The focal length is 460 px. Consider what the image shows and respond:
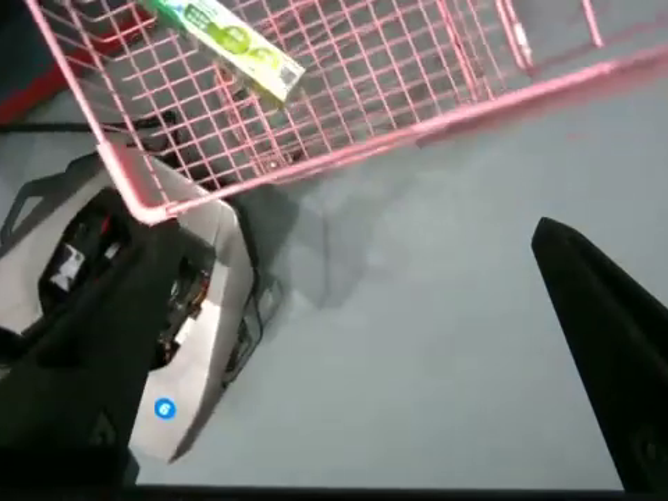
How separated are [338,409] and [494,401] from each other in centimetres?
41.7

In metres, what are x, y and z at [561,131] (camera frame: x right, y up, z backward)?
(0.512, 0.268, -1.043)

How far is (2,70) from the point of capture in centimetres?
99.2

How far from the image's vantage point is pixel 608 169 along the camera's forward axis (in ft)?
3.461

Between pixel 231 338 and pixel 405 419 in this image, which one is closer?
pixel 231 338

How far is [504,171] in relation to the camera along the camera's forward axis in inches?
42.17

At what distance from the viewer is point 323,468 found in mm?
1314

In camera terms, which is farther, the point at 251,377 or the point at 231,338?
the point at 251,377

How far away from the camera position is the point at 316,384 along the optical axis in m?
1.239

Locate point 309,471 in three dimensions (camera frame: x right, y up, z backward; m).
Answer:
(-0.074, -0.649, -1.321)

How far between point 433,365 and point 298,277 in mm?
422

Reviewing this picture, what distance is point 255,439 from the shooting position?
51.37 inches

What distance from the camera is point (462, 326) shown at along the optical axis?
3.826 ft

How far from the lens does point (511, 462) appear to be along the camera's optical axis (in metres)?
1.262

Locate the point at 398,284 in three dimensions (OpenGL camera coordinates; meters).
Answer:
(0.159, -0.089, -1.152)

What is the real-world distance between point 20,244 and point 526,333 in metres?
1.176

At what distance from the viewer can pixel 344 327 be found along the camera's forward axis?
46.85 inches

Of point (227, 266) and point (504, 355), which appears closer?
point (227, 266)

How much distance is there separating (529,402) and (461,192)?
0.592 metres

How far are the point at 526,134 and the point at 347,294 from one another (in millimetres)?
568

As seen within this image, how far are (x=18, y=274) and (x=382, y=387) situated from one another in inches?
35.57
